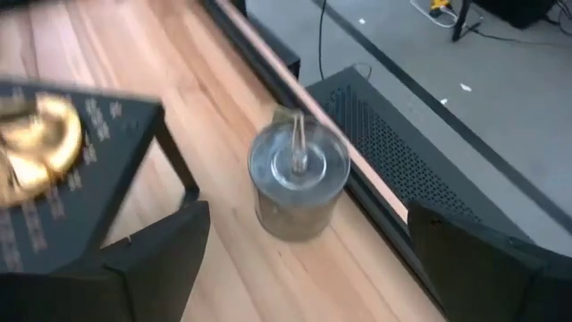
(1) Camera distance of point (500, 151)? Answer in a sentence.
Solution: From the viewpoint of this photo, point (500, 151) is 1.35 meters away.
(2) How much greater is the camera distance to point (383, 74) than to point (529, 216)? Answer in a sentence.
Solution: Point (383, 74) is farther from the camera than point (529, 216) by 0.38 meters.
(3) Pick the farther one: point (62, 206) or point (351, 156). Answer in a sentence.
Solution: When point (62, 206) and point (351, 156) are compared by camera distance, the farther is point (351, 156).
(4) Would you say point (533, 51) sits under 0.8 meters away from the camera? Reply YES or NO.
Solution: NO
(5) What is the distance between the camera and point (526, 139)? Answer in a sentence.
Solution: Point (526, 139) appears at a camera distance of 1.38 meters.
